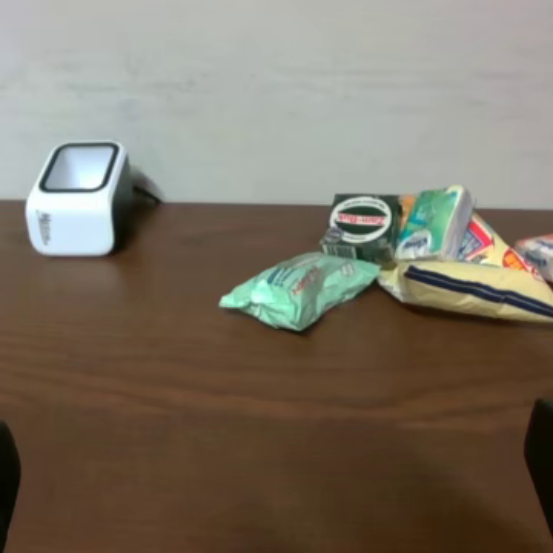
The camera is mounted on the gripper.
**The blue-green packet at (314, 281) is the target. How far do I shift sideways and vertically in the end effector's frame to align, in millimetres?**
42 millimetres right, 103 millimetres down.

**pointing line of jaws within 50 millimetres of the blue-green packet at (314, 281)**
no

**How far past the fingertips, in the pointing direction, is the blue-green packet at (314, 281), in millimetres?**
296 millimetres forward.

